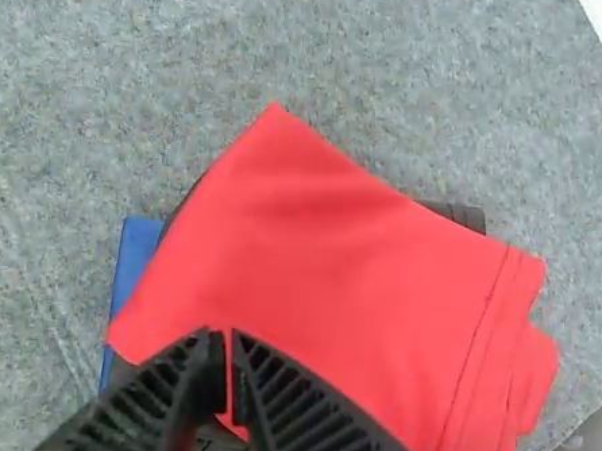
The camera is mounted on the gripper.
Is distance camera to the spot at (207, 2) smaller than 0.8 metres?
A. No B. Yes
B
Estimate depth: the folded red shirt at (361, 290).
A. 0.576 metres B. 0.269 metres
B
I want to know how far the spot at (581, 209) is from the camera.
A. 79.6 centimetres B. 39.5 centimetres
B
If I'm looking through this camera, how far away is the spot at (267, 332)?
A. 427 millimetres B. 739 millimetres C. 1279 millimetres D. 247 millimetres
D
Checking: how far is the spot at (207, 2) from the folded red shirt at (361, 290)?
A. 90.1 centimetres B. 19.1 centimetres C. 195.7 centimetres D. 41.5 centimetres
B
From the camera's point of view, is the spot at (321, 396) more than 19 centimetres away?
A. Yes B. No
B
